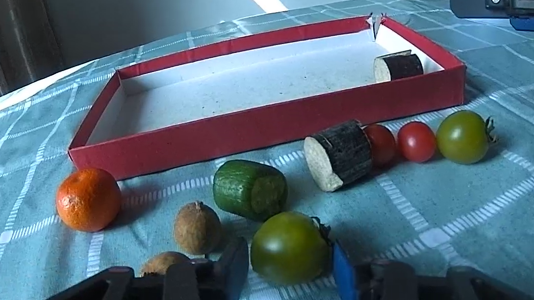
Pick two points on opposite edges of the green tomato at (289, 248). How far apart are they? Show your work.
Real span ~ 3.2 cm
Opposite edges: (283, 212), (295, 283)
Span in the image = sqrt((295 - 283)**2 + (283 - 212)**2) = 72 px
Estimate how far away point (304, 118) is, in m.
0.252
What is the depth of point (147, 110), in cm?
34.4
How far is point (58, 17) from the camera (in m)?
1.050
